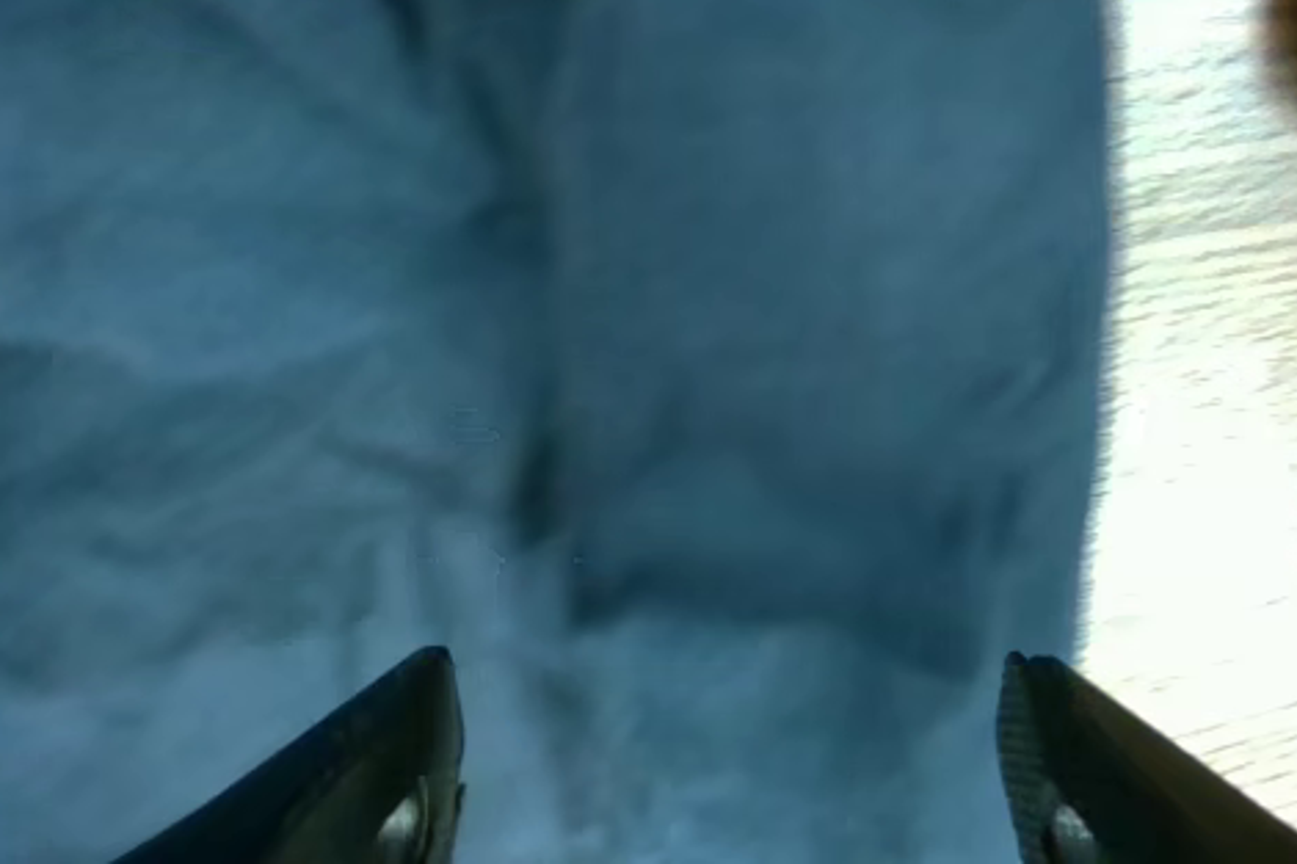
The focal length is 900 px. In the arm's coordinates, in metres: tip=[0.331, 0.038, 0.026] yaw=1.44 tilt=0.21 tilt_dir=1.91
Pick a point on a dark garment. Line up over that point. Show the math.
Dark garment: pixel (492, 216)
Going straight down, the gripper lands at: (702, 524)
Gap right in the picture ≈ -0.025 m
Gap up in the picture ≈ 0.044 m
Picture right, in the arm's axes = (cos(yaw), sin(yaw)) = (cos(1.44), sin(1.44)) = (0.130, 0.991)
Picture up, in the arm's axes = (-sin(yaw), cos(yaw)) = (-0.991, 0.130)
Move = gap right × picture right + gap up × picture up = -0.025 × (0.130, 0.991) + 0.044 × (-0.991, 0.130) = (-0.047, -0.019) m
New position = tip + move = (0.331, 0.038) + (-0.047, -0.019) = (0.284, 0.019) m
Length of the move = √((-0.047)² + (-0.019)²) = 0.051 m
Lined up before the move (within 0.02 m)? 0.051 ≥ 0.02, so no
